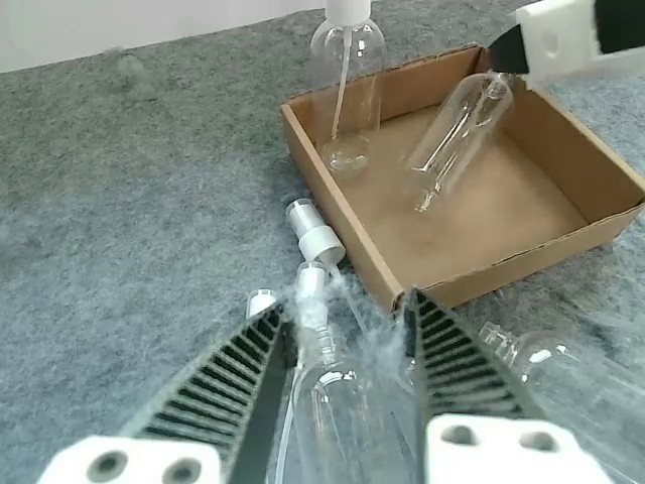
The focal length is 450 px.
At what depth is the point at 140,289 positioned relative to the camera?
0.258 m

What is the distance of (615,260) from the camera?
26.0cm

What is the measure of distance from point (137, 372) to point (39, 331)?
0.063 m

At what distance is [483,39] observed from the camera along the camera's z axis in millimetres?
387

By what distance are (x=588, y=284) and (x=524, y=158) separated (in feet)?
0.313

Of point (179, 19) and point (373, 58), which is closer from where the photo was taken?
point (373, 58)

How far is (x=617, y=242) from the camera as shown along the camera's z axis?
0.876ft

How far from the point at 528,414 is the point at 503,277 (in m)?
0.162

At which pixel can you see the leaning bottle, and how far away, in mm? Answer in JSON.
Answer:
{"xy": [459, 136], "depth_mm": 299}

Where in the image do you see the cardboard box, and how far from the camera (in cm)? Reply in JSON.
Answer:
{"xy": [524, 260], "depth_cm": 22.6}

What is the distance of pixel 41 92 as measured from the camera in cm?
36.0

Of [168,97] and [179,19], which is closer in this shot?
[168,97]

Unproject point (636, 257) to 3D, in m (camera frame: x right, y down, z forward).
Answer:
(0.180, 0.009, 0.261)

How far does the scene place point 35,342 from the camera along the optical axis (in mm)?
242

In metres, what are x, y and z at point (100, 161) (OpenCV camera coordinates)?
(-0.153, -0.055, 0.316)

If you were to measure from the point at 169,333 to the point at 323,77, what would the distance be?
161 mm

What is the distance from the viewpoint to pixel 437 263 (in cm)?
26.1

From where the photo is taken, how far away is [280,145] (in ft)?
1.050

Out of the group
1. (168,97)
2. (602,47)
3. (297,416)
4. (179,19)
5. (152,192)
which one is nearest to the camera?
(602,47)
